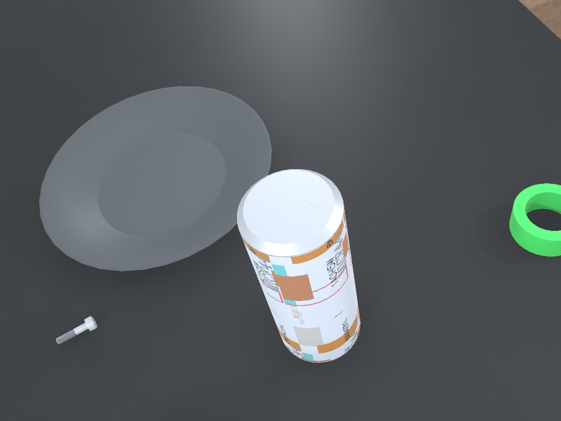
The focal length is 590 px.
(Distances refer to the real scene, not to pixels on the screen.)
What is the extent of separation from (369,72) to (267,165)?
0.147 meters

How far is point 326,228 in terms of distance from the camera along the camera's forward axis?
276 mm

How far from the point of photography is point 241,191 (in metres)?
0.456

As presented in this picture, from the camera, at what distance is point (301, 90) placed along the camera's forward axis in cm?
53.4

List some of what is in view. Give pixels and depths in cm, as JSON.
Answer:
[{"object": "bolt", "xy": [78, 330], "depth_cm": 41.5}]

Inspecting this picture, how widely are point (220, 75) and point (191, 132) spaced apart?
0.080 meters

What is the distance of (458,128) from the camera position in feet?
1.561

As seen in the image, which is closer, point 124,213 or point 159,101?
point 124,213

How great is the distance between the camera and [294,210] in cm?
28.5

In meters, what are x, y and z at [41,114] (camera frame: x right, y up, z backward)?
(-0.233, 0.094, -0.578)

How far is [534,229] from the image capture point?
387 millimetres

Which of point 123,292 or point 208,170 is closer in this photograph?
point 123,292

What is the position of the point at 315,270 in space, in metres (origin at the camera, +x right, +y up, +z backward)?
(0.017, -0.029, -0.288)

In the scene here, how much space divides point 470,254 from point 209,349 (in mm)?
189

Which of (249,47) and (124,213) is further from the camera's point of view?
(249,47)

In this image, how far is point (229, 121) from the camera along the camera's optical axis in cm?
50.6

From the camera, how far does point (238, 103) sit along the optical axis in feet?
1.661
